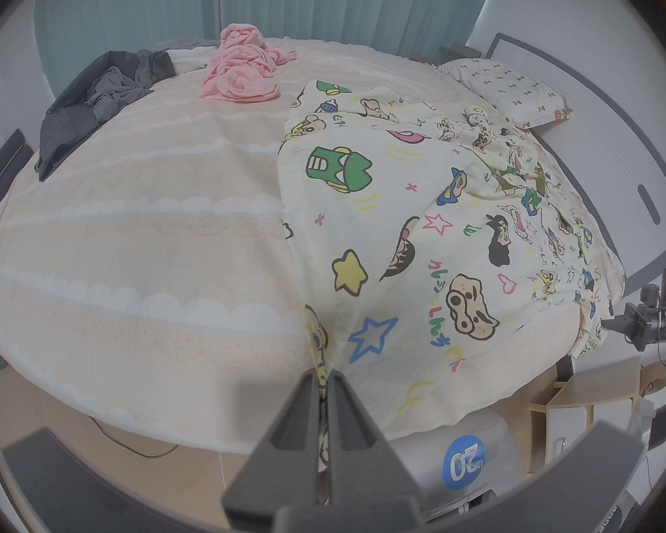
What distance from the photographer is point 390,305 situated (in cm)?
10.6

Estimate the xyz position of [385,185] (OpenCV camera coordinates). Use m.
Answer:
(0.037, -0.056, 0.132)

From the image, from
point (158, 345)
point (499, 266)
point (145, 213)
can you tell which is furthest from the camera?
point (499, 266)

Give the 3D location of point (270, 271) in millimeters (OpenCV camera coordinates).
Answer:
(-37, 3, 113)

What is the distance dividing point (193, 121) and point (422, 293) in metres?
0.31

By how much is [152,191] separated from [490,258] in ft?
0.96

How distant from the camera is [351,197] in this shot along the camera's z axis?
0.12 metres

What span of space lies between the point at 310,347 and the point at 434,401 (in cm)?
8.8

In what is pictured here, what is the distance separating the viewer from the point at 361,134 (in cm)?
14.1

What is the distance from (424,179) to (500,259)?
100 millimetres

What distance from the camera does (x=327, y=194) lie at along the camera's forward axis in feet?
0.40

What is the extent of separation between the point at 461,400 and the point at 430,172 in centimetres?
17.1

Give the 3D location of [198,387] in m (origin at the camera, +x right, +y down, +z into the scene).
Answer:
(-0.069, 0.062, 0.080)

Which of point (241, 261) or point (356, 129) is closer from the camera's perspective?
point (241, 261)

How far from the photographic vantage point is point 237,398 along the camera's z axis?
0.08 meters

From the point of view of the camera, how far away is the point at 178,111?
19.2cm

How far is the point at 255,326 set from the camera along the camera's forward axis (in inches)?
3.91

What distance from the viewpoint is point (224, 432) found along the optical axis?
0.247 ft

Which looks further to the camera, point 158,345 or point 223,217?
point 223,217

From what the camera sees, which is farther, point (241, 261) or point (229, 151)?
point (229, 151)

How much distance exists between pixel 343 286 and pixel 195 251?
95 mm

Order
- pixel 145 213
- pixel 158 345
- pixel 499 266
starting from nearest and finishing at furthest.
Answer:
pixel 158 345, pixel 145 213, pixel 499 266

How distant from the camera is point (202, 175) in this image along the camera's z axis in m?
0.14
